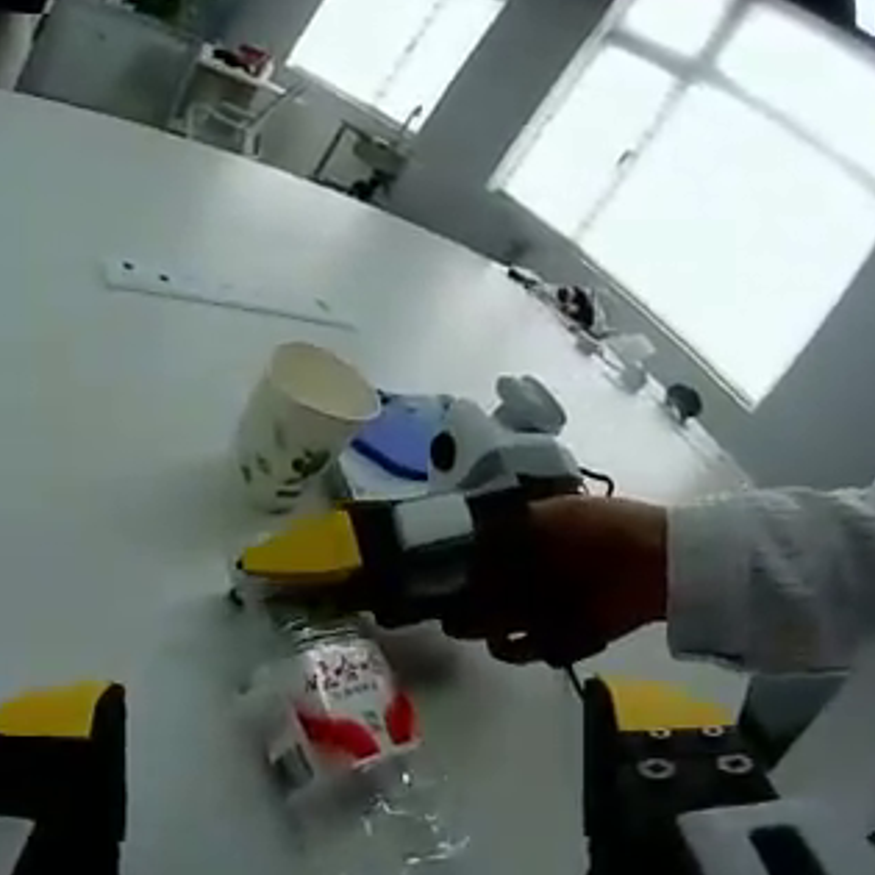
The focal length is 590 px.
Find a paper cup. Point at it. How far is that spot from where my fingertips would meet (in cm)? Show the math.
Where the fingertips would meet: pixel (343, 655), depth ≈ 12.4 cm
Paper cup: pixel (290, 443), depth ≈ 30.4 cm
Forward = object depth - fingertip depth = 30.4 - 12.4 = 18.0 cm
Right of the fingertips ≈ -3.1 cm
Down from the fingertips ≈ -4.4 cm
Distance = sqrt(forward^2 + right^2 + down^2) = sqrt(18.0^2 + (-3.1)^2 + (-4.4)^2) = 18.8 cm
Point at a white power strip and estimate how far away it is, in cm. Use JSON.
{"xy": [129, 276], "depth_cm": 45.4}
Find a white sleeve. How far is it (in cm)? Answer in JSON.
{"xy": [784, 576], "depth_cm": 22.1}
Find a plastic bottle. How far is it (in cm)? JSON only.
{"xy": [331, 715], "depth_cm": 18.9}
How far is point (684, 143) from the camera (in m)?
2.169
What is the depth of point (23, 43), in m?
1.829
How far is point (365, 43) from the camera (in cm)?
355.0
